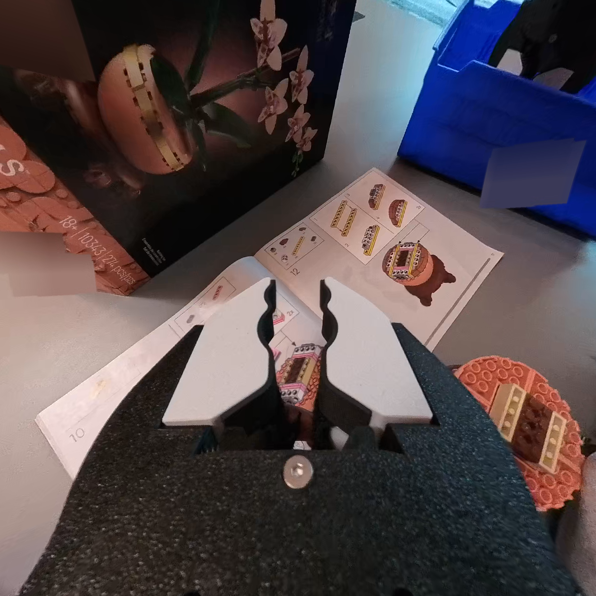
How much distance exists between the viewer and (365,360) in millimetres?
79

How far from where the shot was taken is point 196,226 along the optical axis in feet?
0.714

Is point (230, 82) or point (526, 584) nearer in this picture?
point (526, 584)

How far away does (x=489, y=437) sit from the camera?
5.8 centimetres

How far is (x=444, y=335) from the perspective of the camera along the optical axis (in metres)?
0.225

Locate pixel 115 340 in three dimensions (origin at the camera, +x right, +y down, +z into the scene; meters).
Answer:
(-0.143, 0.033, 0.196)

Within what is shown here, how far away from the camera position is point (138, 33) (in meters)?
0.110

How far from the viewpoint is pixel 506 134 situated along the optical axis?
240mm

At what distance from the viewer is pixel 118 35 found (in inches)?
4.19

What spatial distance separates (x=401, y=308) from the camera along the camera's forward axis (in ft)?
0.761

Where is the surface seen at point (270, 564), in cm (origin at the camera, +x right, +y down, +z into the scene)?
(-0.4, 4.2, 3.9)

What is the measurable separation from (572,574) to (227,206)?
0.368 m

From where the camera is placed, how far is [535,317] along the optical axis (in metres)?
0.242

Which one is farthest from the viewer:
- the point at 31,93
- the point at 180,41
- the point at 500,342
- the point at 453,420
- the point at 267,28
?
the point at 500,342

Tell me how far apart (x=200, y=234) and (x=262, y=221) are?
0.210 feet

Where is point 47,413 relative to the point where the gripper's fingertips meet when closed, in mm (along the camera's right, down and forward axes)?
(-172, 88, 27)

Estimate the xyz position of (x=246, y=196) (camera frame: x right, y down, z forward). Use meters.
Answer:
(-0.050, -0.099, 0.243)

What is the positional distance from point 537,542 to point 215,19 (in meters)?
0.219

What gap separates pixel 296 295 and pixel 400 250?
0.123m

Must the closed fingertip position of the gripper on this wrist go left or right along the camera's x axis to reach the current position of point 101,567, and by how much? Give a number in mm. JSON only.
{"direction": "left", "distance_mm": 31}

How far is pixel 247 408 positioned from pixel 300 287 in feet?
0.552

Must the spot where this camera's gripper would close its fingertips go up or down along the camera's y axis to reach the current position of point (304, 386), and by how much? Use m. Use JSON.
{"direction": "down", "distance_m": 0.076}

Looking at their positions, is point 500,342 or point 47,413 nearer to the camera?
point 47,413

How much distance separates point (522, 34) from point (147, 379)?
41.5 cm

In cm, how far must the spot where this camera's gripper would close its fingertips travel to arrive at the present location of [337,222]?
14.9

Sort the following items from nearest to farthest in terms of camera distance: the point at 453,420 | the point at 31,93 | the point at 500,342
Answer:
1. the point at 453,420
2. the point at 31,93
3. the point at 500,342
